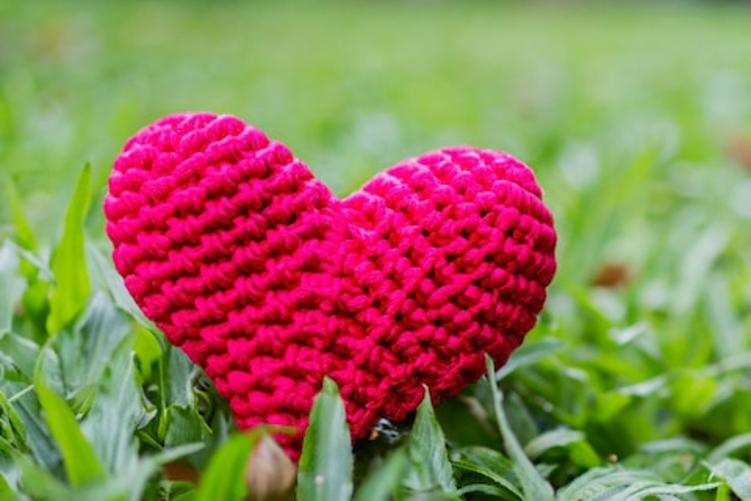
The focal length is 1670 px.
(1) What would a ruler say the red crocheted heart is, lengthwise (metres)?
Solution: 0.084
(2) How far apart, point to point, are the red crocheted heart at (327, 268) and the grass leaf at (321, 497) (metres)?
Solution: 0.051
(3) Give me the range from the camera to the red crocheted heart. I need it in metres.
Solution: 0.321
